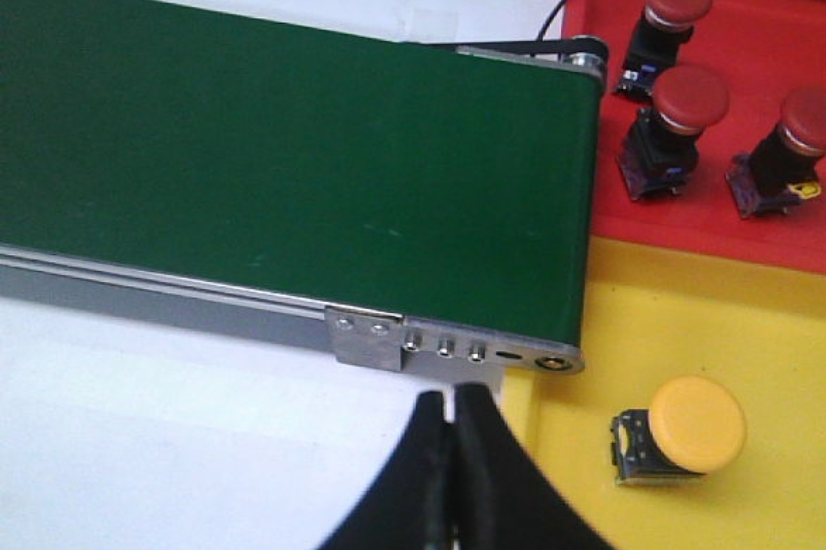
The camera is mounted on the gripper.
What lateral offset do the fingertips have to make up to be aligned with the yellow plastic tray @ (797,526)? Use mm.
162 mm to the right
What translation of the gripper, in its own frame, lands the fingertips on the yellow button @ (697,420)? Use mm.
94 mm to the right, 87 mm down, 137 mm forward
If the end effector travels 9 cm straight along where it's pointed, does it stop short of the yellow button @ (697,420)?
Yes
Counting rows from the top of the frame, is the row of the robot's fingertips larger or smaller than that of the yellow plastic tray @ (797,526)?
Smaller
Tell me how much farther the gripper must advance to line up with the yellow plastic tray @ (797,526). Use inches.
About 6.6 in
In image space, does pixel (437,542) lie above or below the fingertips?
Below
